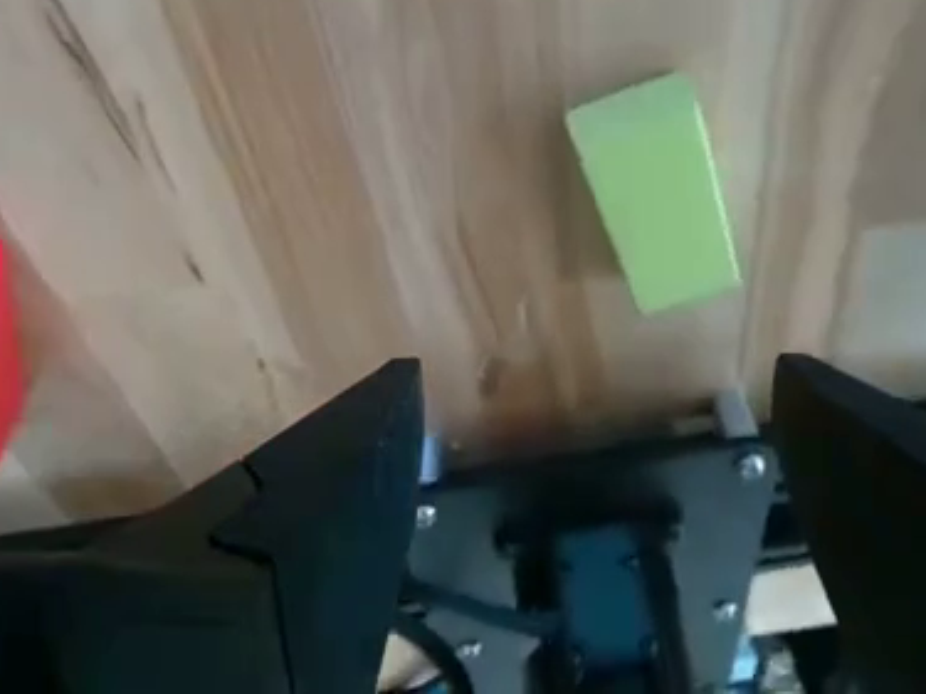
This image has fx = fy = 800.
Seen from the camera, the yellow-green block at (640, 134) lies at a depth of 8 in.
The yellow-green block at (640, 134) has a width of 1 in.
